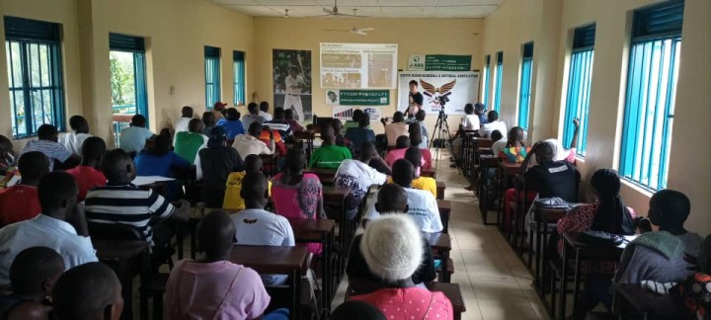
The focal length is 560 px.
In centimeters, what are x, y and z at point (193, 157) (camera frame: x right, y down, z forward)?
(-173, -3, 598)

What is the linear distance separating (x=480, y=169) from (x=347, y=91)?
243 inches

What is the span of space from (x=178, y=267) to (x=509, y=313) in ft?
7.81

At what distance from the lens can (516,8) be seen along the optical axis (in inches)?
314

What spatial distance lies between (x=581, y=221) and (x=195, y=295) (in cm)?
230

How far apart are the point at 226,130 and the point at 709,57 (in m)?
5.72

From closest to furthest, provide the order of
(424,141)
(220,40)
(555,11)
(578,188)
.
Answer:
(578,188)
(555,11)
(424,141)
(220,40)

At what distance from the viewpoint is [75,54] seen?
6.05 meters

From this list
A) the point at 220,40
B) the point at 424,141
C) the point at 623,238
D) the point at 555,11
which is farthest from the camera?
the point at 220,40

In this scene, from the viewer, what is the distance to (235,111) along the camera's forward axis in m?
7.62

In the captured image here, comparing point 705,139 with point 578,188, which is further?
point 578,188

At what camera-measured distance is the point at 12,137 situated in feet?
16.9

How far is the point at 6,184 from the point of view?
3.67m

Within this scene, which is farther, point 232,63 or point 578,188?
point 232,63

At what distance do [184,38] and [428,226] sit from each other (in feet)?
21.1

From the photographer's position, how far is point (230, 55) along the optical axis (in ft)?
34.9

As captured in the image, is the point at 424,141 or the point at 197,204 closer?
the point at 197,204

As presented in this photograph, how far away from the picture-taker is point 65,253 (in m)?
2.30

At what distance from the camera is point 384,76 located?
12.0m

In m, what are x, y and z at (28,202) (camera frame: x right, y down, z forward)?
(-1.73, 0.23, 2.98)

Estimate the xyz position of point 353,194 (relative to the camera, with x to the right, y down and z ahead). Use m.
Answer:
(-0.02, 0.27, 4.53)

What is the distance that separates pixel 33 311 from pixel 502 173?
15.6 ft

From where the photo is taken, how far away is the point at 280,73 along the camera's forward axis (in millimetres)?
12164
